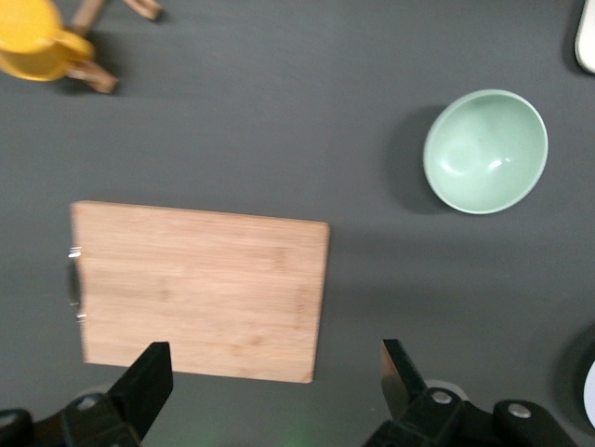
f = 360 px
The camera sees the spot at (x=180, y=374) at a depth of 0.533 meters.
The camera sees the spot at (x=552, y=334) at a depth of 0.505 meters.
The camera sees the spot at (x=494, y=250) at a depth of 0.478 meters.
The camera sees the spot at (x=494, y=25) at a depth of 0.417 meters.
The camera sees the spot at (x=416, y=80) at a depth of 0.432 meters.
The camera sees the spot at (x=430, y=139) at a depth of 0.408 meters.
